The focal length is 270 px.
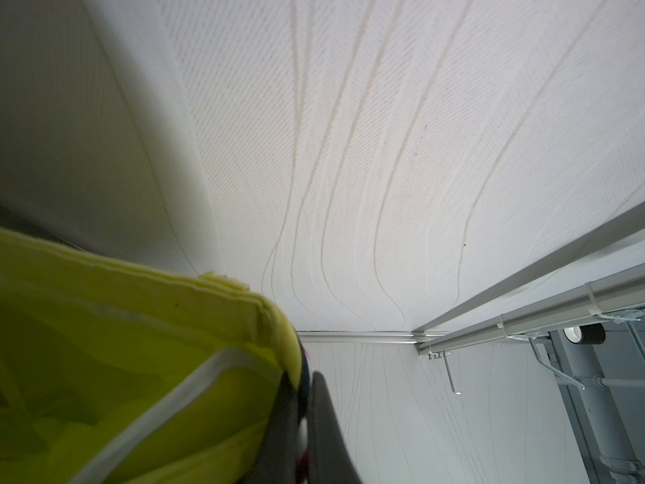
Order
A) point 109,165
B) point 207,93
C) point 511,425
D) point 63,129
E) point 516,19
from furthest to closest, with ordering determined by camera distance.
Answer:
point 511,425
point 109,165
point 63,129
point 207,93
point 516,19

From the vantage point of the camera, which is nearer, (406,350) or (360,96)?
(360,96)

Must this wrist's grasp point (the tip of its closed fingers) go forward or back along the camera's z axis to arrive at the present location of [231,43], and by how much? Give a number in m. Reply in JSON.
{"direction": "forward", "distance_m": 0.019}

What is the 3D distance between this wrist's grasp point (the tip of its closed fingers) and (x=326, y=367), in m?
0.87

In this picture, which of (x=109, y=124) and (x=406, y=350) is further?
(x=406, y=350)

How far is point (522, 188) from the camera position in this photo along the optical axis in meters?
0.21

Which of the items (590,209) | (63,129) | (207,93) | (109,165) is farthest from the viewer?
(590,209)

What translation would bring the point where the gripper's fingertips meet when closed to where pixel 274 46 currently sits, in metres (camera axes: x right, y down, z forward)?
(-0.014, -0.130, 0.022)

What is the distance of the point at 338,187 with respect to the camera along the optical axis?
0.21 m

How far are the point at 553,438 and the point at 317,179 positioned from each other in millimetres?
1065

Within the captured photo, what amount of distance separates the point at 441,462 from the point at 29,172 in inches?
41.64

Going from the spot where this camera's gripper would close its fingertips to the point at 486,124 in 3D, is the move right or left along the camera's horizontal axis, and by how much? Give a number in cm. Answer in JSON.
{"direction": "right", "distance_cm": 10.0}

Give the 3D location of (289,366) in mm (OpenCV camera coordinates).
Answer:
(-11, 37, 86)

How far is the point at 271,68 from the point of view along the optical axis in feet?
0.42

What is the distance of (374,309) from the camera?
24.41 inches

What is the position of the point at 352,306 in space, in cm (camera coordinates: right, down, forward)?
(6.1, 13.2, 60.7)

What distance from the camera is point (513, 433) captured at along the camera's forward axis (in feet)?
2.75

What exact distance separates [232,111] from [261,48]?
0.133 ft

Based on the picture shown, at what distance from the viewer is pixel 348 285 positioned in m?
0.46

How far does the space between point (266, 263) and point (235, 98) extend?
0.831ft

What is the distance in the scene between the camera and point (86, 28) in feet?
0.36

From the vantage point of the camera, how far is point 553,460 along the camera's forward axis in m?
0.82

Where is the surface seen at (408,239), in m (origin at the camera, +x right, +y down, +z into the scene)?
(0.090, -0.003, 0.299)

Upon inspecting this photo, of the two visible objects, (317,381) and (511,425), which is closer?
(317,381)

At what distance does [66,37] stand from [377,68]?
0.14 m

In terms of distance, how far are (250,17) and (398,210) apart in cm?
17.9

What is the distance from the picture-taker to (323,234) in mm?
289
